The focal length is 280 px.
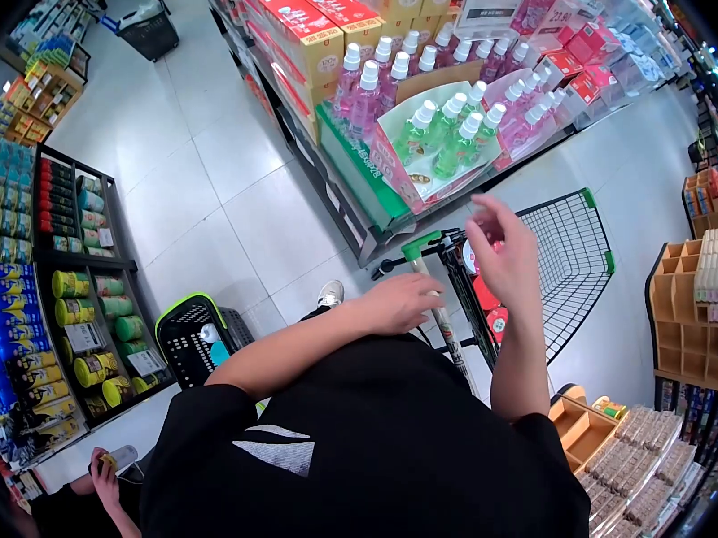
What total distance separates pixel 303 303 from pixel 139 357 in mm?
973

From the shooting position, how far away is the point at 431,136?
1.306ft

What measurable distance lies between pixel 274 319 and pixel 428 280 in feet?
3.671

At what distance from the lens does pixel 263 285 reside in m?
1.374

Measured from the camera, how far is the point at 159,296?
1340mm

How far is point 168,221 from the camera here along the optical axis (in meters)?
1.378

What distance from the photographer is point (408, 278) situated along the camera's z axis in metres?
0.421

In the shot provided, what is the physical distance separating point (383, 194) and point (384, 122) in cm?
12.6

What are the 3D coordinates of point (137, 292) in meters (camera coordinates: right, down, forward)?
(-1.304, 0.136, 1.232)

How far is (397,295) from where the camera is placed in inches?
15.68

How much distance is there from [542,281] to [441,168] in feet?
2.896

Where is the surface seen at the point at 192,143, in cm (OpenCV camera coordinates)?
(-104.0, -79.7, 137.5)

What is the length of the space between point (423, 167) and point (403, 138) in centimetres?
7.6

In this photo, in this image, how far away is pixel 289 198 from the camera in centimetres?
140.9

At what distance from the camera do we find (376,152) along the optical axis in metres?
0.405

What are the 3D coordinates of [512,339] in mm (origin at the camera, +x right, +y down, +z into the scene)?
(196, 90, 305)

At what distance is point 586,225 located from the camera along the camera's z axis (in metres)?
0.789

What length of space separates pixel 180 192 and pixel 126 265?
574 mm
